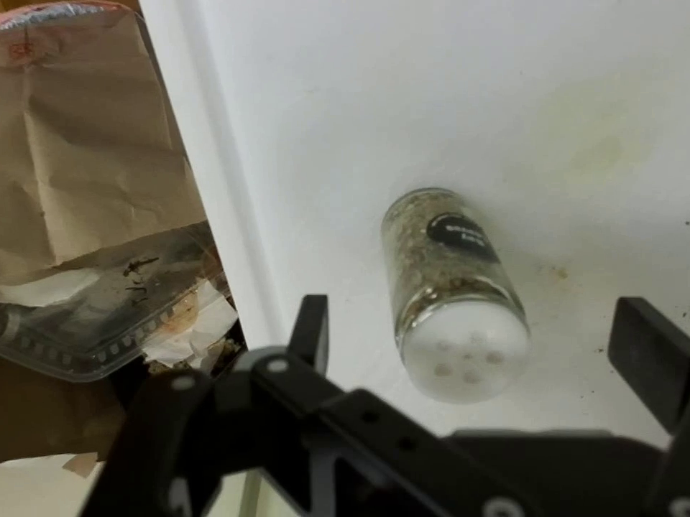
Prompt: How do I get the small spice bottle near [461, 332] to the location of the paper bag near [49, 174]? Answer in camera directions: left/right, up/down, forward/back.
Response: Left 26.2 cm / up 8.5 cm / forward 23.0 cm.

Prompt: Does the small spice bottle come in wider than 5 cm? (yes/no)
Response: No.

